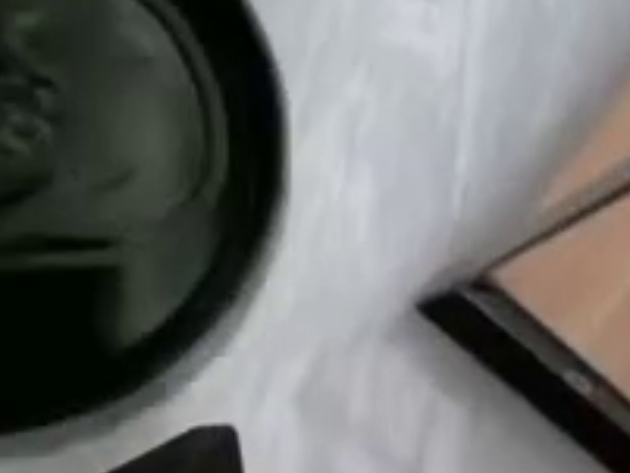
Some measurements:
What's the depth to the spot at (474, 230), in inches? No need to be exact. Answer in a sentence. In this image, the depth of the spot at (474, 230) is roughly 11 inches.
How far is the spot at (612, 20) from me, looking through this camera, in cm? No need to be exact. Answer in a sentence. The estimated depth of the spot at (612, 20) from the camera is 29 centimetres.
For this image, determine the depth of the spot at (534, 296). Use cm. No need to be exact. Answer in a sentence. In this image, the depth of the spot at (534, 296) is roughly 22 centimetres.
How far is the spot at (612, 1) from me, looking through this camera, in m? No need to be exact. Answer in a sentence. The spot at (612, 1) lies at roughly 0.29 metres from the camera.
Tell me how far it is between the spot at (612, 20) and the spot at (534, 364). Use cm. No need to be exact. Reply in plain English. Straight-line distance, the spot at (612, 20) to the spot at (534, 364): 11 centimetres.
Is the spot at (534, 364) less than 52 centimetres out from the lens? yep
